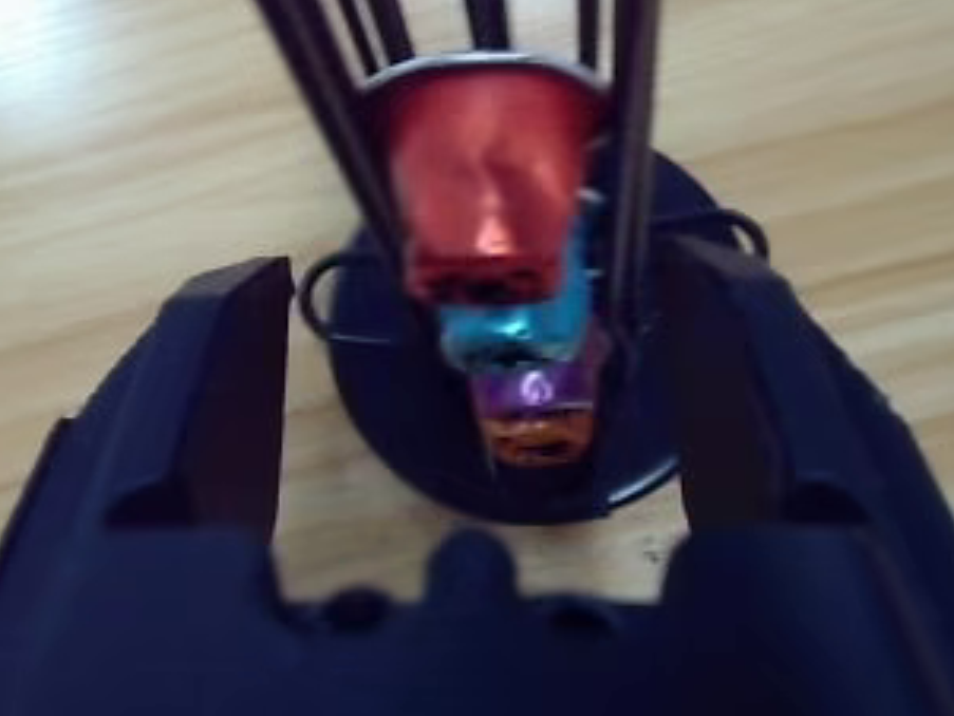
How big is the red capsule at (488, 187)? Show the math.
True size ≈ 3.0 cm
Endpoints: (488, 55), (488, 302)
Size in pixels = 302 - 55 = 247 px
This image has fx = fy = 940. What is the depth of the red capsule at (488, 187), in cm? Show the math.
Distance from the camera = focal length · true size / size in pixels = 940 · 3.0 / 247 = 11.4 cm
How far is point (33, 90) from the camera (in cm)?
29.8
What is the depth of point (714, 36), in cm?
27.4
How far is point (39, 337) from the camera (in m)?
0.266
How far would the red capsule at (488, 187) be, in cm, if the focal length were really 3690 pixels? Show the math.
Distance from the camera = focal length · true size / size in pixels = 3690 · 3.0 / 247 = 44.8 cm
